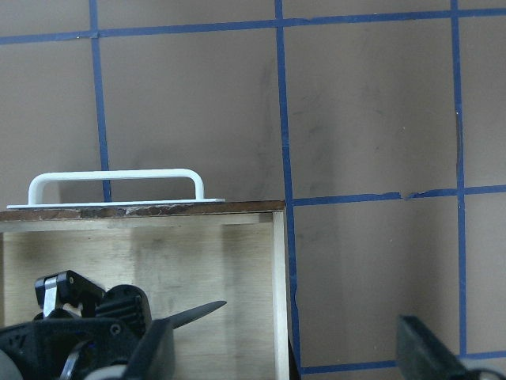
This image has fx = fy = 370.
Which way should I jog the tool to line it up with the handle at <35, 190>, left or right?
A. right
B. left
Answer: B
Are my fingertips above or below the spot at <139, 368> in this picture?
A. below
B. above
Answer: B
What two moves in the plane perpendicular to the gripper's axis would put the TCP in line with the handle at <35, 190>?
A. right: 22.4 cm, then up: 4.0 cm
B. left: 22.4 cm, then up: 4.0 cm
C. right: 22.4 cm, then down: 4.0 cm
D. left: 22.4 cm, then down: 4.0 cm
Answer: B
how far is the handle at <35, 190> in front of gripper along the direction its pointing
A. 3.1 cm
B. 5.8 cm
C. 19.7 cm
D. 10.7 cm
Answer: C
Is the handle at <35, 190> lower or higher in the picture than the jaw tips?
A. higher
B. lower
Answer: A
